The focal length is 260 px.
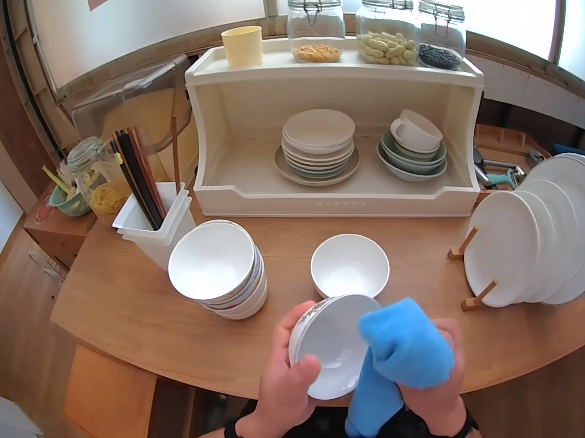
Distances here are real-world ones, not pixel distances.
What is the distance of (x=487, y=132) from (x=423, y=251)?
48.6cm

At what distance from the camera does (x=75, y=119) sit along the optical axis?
43.8 centimetres

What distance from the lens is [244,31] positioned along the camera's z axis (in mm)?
374

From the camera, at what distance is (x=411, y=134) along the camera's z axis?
463 millimetres

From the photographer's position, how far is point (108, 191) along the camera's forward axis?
1.666ft

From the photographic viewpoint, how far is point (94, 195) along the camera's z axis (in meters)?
0.480

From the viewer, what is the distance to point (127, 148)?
1.134ft

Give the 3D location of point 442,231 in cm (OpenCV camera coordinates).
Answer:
(29.4, 2.6, 45.4)

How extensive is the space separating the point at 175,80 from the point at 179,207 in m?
0.335

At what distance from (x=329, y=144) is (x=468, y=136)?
0.979ft

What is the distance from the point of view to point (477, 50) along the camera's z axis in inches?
17.37

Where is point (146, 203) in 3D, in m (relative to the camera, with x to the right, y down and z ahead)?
(-0.235, -0.023, 0.374)

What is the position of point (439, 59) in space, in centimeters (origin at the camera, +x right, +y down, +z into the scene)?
(27.5, -29.6, 36.2)

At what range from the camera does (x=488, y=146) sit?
57.4 centimetres

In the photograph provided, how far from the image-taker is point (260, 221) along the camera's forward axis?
487 millimetres
